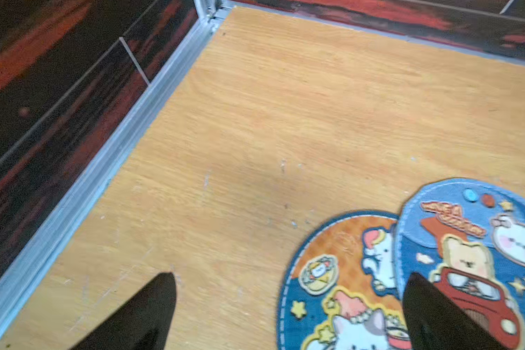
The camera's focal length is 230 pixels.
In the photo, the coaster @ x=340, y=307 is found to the right of the gripper.
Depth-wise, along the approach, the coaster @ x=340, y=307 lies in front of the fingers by 5.9cm.
